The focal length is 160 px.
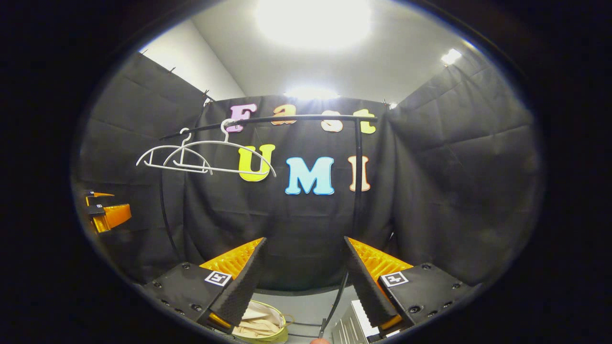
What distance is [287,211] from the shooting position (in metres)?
1.019

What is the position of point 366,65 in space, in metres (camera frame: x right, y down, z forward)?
(0.982, -2.087, 1.756)

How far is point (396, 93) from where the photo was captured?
225.0 centimetres

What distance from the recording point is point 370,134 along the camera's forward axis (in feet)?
3.751

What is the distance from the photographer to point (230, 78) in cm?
209.5

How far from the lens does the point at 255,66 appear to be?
189.9cm

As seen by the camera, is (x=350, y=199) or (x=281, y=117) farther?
(x=350, y=199)

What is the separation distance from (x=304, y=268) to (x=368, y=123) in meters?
1.422

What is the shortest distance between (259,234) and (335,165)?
780 mm

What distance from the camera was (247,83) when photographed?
236.0cm

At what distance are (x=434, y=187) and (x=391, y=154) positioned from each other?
485 mm

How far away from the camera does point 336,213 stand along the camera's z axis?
102.8 cm

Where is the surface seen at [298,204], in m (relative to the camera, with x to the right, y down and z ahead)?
(-0.061, 0.223, 1.035)

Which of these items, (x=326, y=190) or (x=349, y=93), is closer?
(x=326, y=190)

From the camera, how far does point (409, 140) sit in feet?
2.814

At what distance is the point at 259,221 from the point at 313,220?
37.4 centimetres

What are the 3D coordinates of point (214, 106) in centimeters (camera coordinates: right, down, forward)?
(-96.0, -81.3, 121.1)

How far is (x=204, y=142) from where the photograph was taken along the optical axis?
0.388 meters

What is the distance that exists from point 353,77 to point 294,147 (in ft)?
7.246

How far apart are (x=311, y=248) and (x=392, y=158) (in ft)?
3.144

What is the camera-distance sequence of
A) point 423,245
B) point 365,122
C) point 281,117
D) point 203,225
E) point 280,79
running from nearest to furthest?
point 281,117 < point 423,245 < point 203,225 < point 365,122 < point 280,79

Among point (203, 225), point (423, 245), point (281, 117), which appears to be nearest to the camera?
point (281, 117)

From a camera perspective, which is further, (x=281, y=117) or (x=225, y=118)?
(x=225, y=118)
